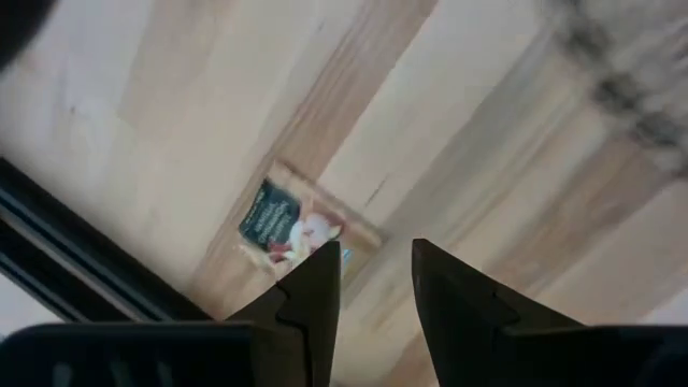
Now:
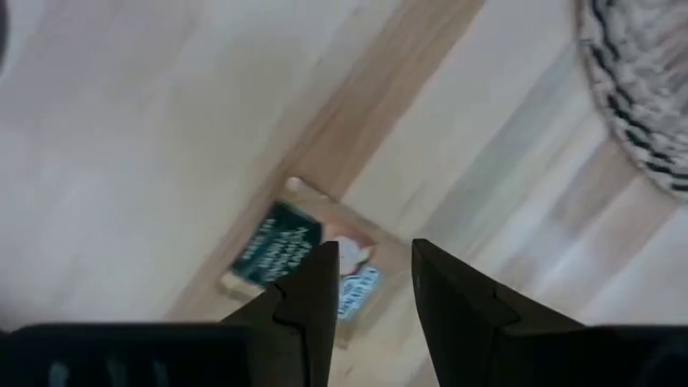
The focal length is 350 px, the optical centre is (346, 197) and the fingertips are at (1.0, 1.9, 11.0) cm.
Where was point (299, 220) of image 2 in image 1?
[281, 194]
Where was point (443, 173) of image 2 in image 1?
[409, 163]
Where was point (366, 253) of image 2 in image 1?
[337, 229]
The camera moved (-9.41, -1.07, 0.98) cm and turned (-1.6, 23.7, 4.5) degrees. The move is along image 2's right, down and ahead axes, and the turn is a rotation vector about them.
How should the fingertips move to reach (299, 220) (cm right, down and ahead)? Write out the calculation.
Same point in image 1: (281, 194)
Lens distortion: small
Without the rotation = (281, 194) rotated by (1.6, -23.7, -4.5) degrees = (108, 195)
Shift in x = 108 - 299 = -191 px
Pixels from centre = 108 - 346 = -238 px
Depth = (focal length * move right - pixels from centre * move ahead) / shift = (350 * (-9.41) - (-238) * 0.98) / (-191) = (-3293.5 - (-233.24)) / (-191) = -3060.26 / (-191) = 16.0 cm
Right of the camera = (x - centre x) * depth / focal length = (299 - 346) * 16.0 / 350 = -2.1 cm
Down from the camera = (y - centre y) * depth / focal length = (220 - 197) * 16.0 / 350 = 1.1 cm
Offset = (right, down, depth) - fingertips = (-2.1, 1.1, 16.0) - (1.0, 1.9, 11.0) = (-3.1, -0.8, 5.0) cm
Between the fingers? no
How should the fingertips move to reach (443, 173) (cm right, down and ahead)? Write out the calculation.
Same point in image 1: (409, 163)
Lens distortion: small
Without the rotation = (409, 163) rotated by (1.6, -23.7, -4.5) degrees = (259, 153)
Shift in x = 259 - 443 = -184 px
Pixels from centre = 259 - 346 = -87 px
Depth = (focal length * move right - pixels from centre * move ahead) / shift = (350 * (-9.41) - (-87) * 0.98) / (-184) = (-3293.5 - (-85.26)) / (-184) = -3208.24 / (-184) = 17.4 cm
Right of the camera = (x - centre x) * depth / focal length = (443 - 346) * 17.4 / 350 = 4.8 cm
Down from the camera = (y - centre y) * depth / focal length = (173 - 197) * 17.4 / 350 = -1.2 cm
Offset = (right, down, depth) - fingertips = (4.8, -1.2, 17.4) - (1.0, 1.9, 11.0) = (3.8, -3.1, 6.4) cm
Between the fingers? no
